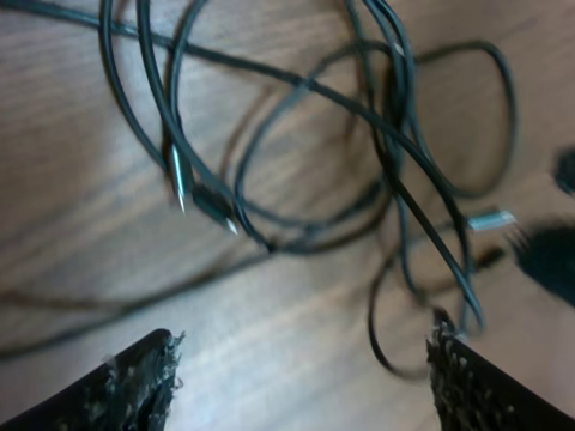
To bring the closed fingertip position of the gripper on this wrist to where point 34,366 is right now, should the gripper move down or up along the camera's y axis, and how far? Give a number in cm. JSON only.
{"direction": "down", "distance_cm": 3.9}

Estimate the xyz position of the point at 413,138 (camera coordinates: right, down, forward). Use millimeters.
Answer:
(83, -51, 252)

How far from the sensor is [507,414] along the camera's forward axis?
0.060 meters

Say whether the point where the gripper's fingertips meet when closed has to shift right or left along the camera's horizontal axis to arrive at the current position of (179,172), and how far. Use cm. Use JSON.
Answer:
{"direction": "left", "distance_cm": 5.8}

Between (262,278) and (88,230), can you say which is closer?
(88,230)

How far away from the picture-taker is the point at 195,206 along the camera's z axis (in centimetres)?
20.5

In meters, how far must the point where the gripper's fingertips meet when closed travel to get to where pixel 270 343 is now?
0.158

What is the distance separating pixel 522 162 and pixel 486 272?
0.096 metres

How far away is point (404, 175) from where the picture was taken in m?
0.259

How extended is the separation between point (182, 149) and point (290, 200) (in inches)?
2.68

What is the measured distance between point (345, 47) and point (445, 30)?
0.078 metres

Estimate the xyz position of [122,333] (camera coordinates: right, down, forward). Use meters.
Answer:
(-0.085, 0.061, 0.205)

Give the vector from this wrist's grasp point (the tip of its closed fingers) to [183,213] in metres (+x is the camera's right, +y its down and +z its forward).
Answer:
(-0.057, -0.035, 0.109)

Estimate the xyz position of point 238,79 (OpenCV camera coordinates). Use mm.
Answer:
(-24, -69, 199)

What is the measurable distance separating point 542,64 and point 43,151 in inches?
13.35

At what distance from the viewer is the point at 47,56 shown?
0.165 meters

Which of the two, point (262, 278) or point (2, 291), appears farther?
point (262, 278)

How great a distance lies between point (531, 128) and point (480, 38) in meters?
0.094

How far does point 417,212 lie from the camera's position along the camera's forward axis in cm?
25.7

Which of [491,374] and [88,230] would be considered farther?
[88,230]

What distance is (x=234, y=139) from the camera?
0.675ft

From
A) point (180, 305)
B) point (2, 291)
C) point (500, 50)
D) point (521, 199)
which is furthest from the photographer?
point (521, 199)

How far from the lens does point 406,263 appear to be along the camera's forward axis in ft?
0.917

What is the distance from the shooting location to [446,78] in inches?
10.05

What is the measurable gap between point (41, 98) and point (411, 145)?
193 millimetres

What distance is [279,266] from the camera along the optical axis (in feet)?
0.770

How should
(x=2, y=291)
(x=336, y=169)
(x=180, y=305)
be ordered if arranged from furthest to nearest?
(x=336, y=169), (x=180, y=305), (x=2, y=291)
